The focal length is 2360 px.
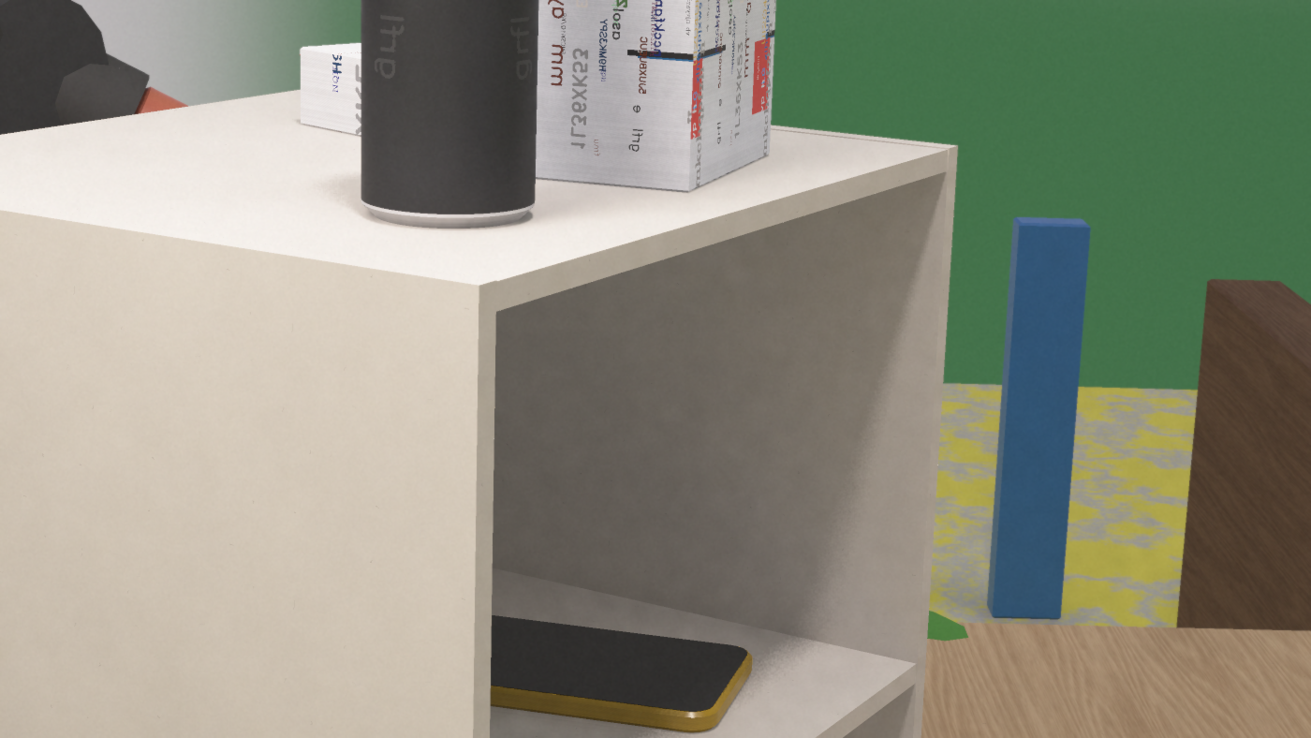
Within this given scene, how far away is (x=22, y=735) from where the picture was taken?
74.9 cm

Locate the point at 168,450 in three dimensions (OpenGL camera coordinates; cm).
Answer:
(-14.3, -2.4, -69.3)

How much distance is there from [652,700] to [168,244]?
0.286 m

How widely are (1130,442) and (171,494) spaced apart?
4537 millimetres

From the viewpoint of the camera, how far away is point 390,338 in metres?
0.644

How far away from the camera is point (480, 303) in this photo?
2.059ft

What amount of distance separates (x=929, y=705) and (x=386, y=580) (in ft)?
2.808

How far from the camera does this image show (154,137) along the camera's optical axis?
0.859 m

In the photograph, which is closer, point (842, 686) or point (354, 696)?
point (354, 696)

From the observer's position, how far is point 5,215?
70.8 cm

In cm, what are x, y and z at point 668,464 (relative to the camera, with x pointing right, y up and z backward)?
(0.5, -3.9, -98.1)

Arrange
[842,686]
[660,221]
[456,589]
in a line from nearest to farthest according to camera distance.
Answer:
[456,589] < [660,221] < [842,686]

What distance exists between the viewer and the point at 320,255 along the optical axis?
2.157 feet

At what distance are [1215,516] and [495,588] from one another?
2095mm

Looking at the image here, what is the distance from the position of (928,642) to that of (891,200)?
2.358 ft

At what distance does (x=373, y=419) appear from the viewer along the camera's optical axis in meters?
0.652

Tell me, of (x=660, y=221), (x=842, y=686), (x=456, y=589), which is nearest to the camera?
(x=456, y=589)

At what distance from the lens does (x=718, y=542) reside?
38.42 inches

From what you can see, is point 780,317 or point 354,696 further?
point 780,317

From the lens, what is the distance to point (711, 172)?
2.619 ft

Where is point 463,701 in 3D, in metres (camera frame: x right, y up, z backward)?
(-0.053, -0.092, -0.656)

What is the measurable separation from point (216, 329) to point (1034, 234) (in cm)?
323.1
